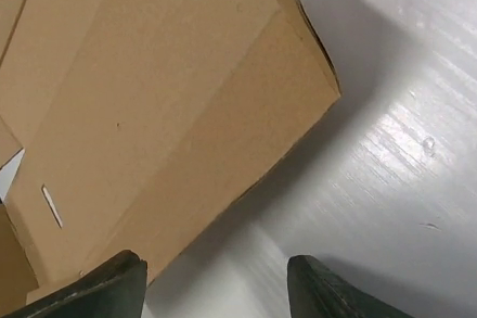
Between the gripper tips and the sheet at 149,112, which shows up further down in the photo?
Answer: the gripper tips
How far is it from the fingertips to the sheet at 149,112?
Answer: 8.3 centimeters
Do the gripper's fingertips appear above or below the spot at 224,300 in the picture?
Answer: above
